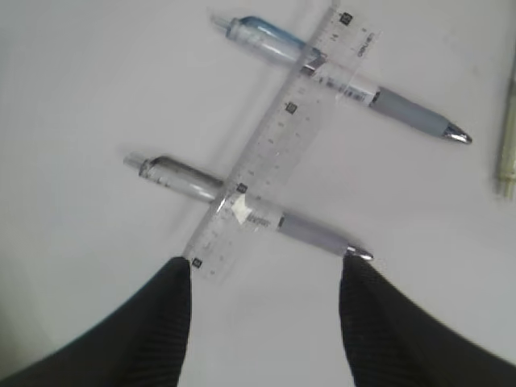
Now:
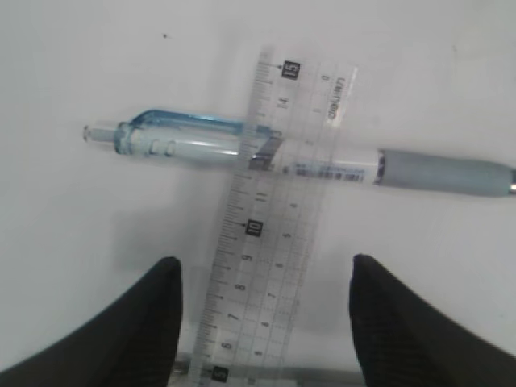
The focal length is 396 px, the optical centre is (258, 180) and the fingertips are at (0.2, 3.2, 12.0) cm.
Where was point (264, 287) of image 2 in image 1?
[284, 145]
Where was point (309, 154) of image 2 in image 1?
[338, 74]
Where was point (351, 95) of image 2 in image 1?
[375, 46]
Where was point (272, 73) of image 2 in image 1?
[335, 17]
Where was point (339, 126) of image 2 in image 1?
[361, 63]
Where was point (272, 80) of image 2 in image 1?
[333, 21]
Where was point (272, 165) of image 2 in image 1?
[314, 73]
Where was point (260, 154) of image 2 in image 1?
[309, 65]
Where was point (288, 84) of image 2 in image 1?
[341, 26]
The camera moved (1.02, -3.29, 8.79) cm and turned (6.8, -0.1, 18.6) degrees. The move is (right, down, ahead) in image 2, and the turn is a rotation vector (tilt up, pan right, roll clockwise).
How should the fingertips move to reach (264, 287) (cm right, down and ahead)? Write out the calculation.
Same point in image 1: (284, 145)
Lens distortion: small
Corrected for the turn = (284, 145) rotated by (-6.8, 0.1, -18.6) degrees = (280, 185)
Disparity in y = 185 - 287 = -102 px
Pixels from centre = 185 - 180 = 5 px
Depth = (focal length * move down - pixels from centre * move ahead) / disparity = (396 * (-3.29) - 5 * 8.79) / (-102) = (-1302.84 - 43.95) / (-102) = -1346.79 / (-102) = 13.2 cm
Right of the camera = (x - centre x) * depth / focal length = (264 - 258) * 13.2 / 396 = 0.2 cm
Down from the camera = (y - centre y) * depth / focal length = (287 - 180) * 13.2 / 396 = 3.6 cm
From the fingertips = (right, down, depth) - fingertips = (0.2, 3.6, 13.2) - (0.2, 3.2, 12.0) = (0.0, 0.4, 1.2) cm
Would closing now pinch that exact spot? maybe
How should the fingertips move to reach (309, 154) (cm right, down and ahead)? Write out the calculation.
Same point in image 1: (338, 74)
Lens distortion: small
Corrected for the turn = (338, 74) rotated by (-6.8, 0.1, -18.6) degrees = (307, 103)
Disparity in y = 103 - 154 = -51 px
Pixels from centre = 103 - 180 = -77 px
Depth = (focal length * move down - pixels from centre * move ahead) / disparity = (396 * (-3.29) - (-77) * 8.79) / (-51) = (-1302.84 - (-676.83)) / (-51) = -626.01 / (-51) = 12.3 cm
Right of the camera = (x - centre x) * depth / focal length = (309 - 258) * 12.3 / 396 = 1.6 cm
Down from the camera = (y - centre y) * depth / focal length = (154 - 180) * 12.3 / 396 = -0.8 cm
From the fingertips = (right, down, depth) - fingertips = (1.6, -0.8, 12.3) - (0.2, 3.2, 12.0) = (1.4, -4.0, 0.3) cm
Would closing now pinch that exact spot? no
